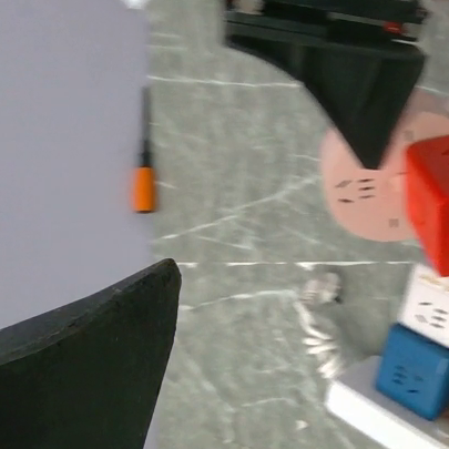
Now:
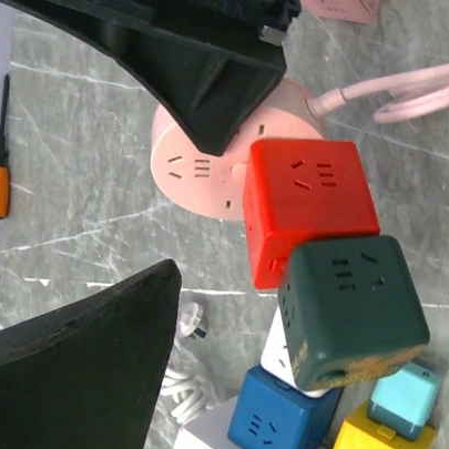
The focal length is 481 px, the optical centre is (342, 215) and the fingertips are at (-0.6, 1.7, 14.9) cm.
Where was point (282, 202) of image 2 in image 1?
[444, 179]
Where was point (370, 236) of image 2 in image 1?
out of view
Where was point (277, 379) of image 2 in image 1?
[417, 334]
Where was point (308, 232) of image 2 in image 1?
out of view
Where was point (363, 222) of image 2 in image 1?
out of view
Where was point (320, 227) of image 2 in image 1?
out of view
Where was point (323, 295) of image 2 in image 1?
out of view
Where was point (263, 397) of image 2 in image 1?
[406, 349]
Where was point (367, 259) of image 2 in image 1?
out of view
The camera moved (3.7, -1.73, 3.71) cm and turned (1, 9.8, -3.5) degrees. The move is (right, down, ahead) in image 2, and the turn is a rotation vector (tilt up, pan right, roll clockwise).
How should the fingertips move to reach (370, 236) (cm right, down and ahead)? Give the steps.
In image 1: out of view, so can't triangulate
Depth by eye: about 23.1 cm
Right of the camera = (x - centre x) * depth / focal length = (370 - 342) * 23.1 / 481 = 1.3 cm
Down from the camera = (y - centre y) * depth / focal length = (236 - 215) * 23.1 / 481 = 1.0 cm
From the fingertips = (right, down, depth) - fingertips = (1.3, 1.0, 23.1) - (-0.6, 1.7, 14.9) = (1.9, -0.7, 8.2) cm
Between the fingers? no
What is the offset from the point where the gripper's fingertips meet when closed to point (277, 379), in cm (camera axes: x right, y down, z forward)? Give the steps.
In image 1: (417, 334)
Lens distortion: small
Corrected for the turn = (417, 334) rotated by (-1, -9.8, 3.5) degrees = (327, 343)
Parallax in x = 327 - 277 = 50 px
Pixels from centre = 327 - 342 = -15 px
Depth = (focal length * move right - pixels from centre * move ahead) / parallax = (481 * 3.7 - (-15) * 3.71) / 50 = (1779.7 - (-55.65)) / 50 = 1835.35 / 50 = 36.7 cm
Right of the camera = (x - centre x) * depth / focal length = (277 - 342) * 36.7 / 481 = -5.0 cm
Down from the camera = (y - centre y) * depth / focal length = (379 - 215) * 36.7 / 481 = 12.5 cm
From the fingertips = (right, down, depth) - fingertips = (-5.0, 12.5, 36.7) - (-0.6, 1.7, 14.9) = (-4.4, 10.8, 21.8) cm
Between the fingers? no
